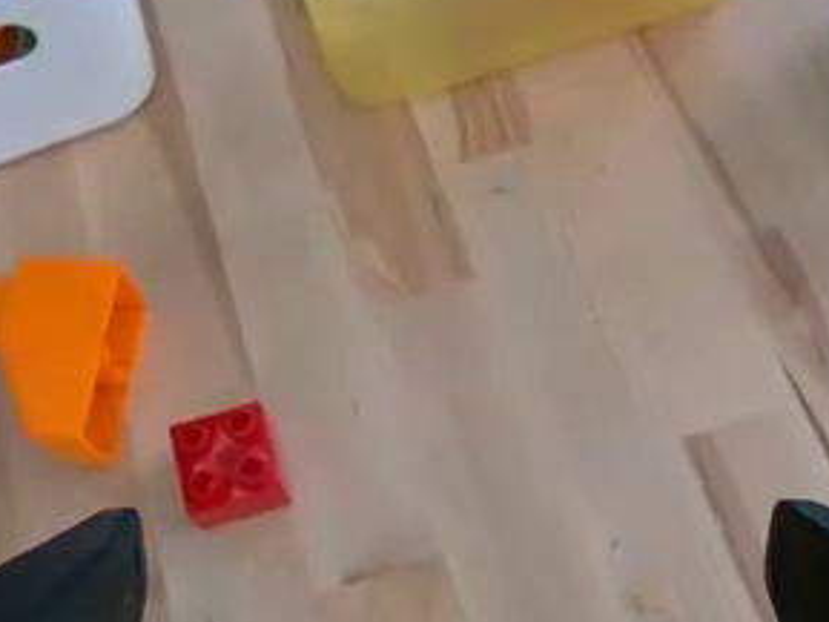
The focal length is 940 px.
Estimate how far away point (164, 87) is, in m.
0.379
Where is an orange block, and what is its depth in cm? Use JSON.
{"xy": [55, 316], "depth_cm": 30.7}
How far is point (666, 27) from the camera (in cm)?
37.5
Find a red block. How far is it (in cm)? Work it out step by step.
Location: (233, 488)
Endpoints: (213, 416), (242, 518)
Size in pixels = √((242 - 213)² + (518 - 416)²) = 106 px
True size ≈ 3.4 cm
Distance = focal length · true size / size in pixels = 940 · 3.4 / 106 = 30.2 cm
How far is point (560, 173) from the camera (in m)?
0.353
